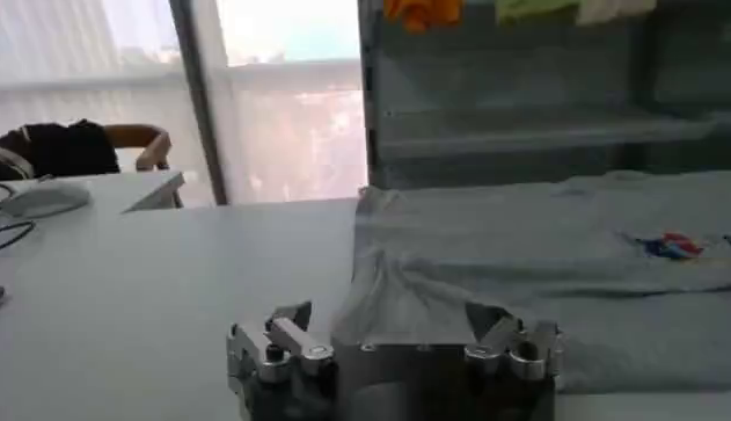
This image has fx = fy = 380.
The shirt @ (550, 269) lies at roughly 0.328m from the camera.
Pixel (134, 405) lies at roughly 0.229m from the camera.
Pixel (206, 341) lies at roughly 0.278m from the camera.
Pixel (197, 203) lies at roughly 1.806m from the camera.
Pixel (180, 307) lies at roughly 0.318m from the camera.
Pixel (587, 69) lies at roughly 1.321m from the camera.
